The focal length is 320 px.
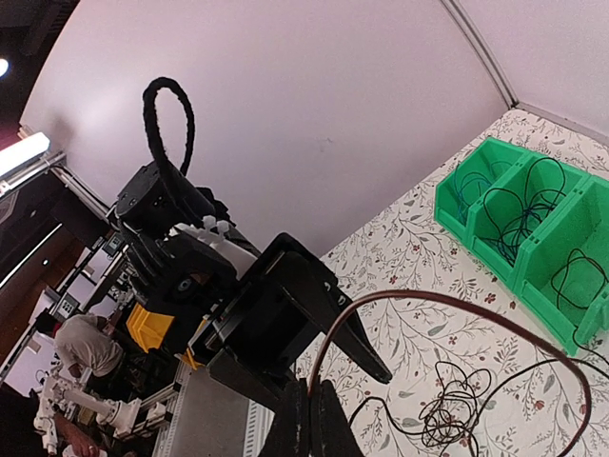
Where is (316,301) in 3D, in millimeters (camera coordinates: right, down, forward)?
(6, 40, 170)

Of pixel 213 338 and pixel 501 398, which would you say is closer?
pixel 213 338

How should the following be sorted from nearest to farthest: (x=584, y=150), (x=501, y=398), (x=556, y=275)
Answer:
(x=501, y=398), (x=556, y=275), (x=584, y=150)

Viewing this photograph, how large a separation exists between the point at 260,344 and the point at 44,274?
16.151ft

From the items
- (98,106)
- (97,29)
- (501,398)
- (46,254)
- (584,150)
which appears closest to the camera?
(501,398)

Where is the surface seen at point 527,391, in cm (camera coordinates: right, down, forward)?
(24.9, 18.6, 27.2)

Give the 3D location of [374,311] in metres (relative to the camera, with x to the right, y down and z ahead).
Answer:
(0.123, 0.153, 0.561)

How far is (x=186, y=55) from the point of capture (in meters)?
0.65

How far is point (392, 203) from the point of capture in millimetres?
836

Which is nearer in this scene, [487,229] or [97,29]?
[487,229]

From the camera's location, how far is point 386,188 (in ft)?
2.68

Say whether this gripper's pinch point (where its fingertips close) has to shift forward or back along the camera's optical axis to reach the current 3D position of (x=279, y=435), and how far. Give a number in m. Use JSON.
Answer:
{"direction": "back", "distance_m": 0.030}

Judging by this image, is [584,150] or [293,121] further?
[293,121]

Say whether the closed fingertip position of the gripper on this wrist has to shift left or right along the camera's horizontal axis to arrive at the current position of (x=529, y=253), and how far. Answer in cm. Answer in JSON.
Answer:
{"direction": "right", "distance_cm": 25.5}

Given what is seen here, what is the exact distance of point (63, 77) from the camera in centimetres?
64.0

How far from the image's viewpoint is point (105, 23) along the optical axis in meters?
0.58

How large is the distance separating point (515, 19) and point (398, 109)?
349mm

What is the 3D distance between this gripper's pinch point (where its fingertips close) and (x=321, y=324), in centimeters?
7.2

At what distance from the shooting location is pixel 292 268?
18.3cm

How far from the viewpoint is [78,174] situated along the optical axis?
78.5cm

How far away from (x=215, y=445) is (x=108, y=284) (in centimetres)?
72.0

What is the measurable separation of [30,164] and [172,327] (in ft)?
1.99

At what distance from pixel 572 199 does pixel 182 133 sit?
0.79 meters

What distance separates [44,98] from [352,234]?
951 millimetres

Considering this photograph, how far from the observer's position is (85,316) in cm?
249.2

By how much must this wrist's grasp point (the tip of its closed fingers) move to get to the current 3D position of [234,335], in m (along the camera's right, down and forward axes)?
(-0.043, 0.012, 0.088)

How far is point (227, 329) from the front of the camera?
0.594ft
